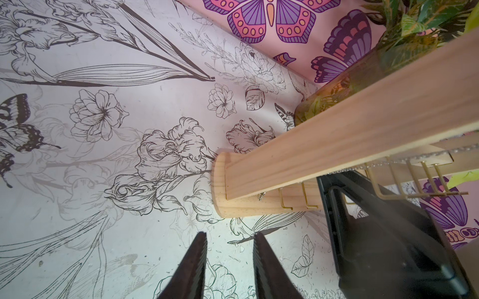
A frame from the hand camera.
How much space is there between your fingertips and the upright post at column 337, row 144? (Unit: millimetres) Reply in plain English.
The gap is 89 mm.
